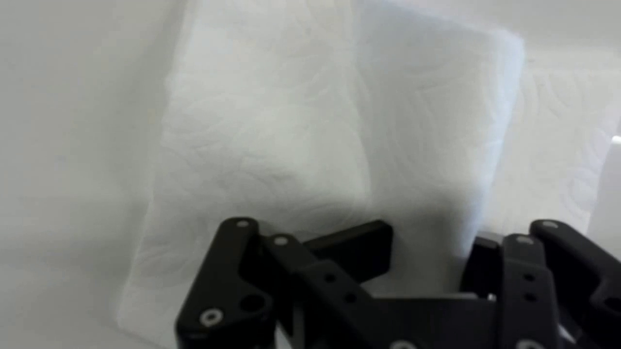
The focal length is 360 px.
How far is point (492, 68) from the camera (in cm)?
13.2
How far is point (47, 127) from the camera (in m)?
0.135
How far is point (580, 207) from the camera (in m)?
0.179
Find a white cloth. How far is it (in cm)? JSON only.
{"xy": [337, 118], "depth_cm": 15.1}
